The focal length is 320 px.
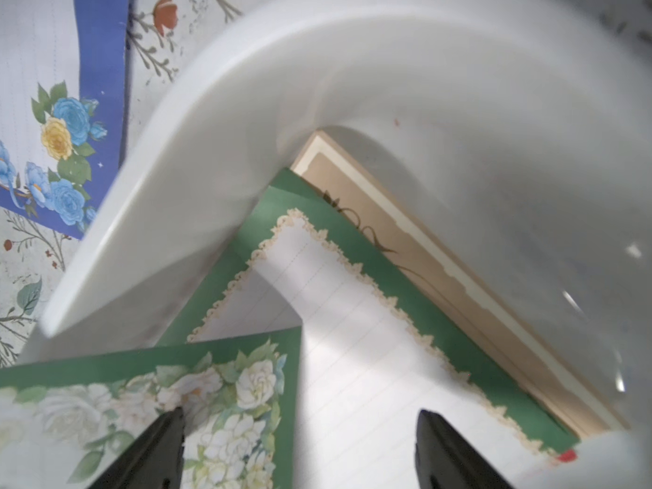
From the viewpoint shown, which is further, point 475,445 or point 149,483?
point 475,445

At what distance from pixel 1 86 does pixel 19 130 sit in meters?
0.020

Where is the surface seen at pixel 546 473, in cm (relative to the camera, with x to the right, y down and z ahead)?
(7.5, 7.3, 11.2)

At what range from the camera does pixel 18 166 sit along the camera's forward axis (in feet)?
0.501

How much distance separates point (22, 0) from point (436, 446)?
0.228 meters

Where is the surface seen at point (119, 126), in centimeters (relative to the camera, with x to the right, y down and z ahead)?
(-9.0, -4.8, 13.2)

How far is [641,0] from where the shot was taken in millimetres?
87

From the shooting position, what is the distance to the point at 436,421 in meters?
0.090

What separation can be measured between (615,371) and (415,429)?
0.209 feet

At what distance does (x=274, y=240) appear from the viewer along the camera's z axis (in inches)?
4.38

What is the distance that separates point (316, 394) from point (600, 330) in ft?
0.311

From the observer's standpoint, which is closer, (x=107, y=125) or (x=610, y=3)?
(x=610, y=3)

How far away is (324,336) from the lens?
118 millimetres

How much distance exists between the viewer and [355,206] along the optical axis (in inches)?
4.05

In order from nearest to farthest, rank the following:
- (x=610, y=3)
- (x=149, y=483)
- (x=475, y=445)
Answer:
(x=149, y=483) < (x=610, y=3) < (x=475, y=445)

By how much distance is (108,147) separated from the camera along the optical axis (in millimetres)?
136

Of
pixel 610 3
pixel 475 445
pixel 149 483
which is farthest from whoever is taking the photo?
pixel 475 445

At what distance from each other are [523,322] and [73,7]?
20.5 cm

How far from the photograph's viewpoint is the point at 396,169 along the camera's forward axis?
104 mm

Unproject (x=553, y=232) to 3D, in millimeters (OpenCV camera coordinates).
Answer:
(67, -3, 99)

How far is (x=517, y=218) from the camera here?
0.100 metres
